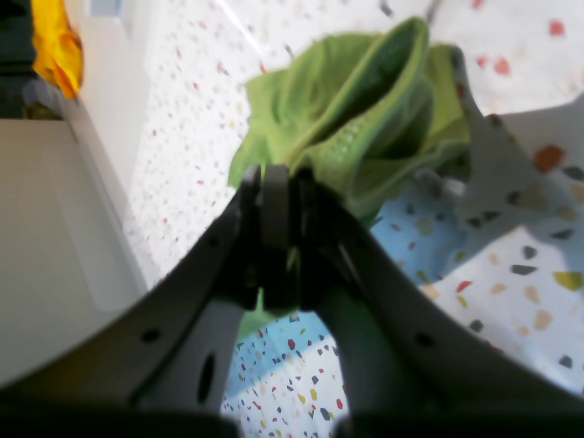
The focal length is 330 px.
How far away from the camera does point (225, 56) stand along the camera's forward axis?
371 mm

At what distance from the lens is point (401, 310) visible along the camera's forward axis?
6.4 cm

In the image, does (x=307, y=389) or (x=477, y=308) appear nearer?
(x=477, y=308)

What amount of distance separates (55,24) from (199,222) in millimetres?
826

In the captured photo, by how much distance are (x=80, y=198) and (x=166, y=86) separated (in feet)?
1.729

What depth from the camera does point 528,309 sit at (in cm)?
20.1

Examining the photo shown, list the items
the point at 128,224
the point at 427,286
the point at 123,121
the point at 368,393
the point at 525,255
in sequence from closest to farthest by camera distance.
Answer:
1. the point at 368,393
2. the point at 525,255
3. the point at 427,286
4. the point at 123,121
5. the point at 128,224

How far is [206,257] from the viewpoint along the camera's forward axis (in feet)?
0.258

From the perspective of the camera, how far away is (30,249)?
729mm

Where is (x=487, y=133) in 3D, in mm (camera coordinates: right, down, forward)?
(115, -50, 198)

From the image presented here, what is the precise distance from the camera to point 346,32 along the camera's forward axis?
250 millimetres

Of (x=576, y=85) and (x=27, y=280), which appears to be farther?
(x=27, y=280)

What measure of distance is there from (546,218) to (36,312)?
835mm

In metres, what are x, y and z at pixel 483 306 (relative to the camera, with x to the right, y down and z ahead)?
(0.125, 0.057, 0.219)

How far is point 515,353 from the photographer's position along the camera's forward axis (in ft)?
0.692

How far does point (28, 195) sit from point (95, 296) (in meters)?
0.333

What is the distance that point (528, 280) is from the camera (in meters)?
0.198

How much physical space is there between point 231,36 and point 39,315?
0.668m

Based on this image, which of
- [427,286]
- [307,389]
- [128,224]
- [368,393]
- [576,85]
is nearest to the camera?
[368,393]

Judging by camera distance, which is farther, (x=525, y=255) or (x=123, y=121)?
(x=123, y=121)

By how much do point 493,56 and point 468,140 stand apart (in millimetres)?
47

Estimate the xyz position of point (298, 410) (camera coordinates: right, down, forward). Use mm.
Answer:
(8, 231, 399)

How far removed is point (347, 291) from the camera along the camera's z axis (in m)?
0.076
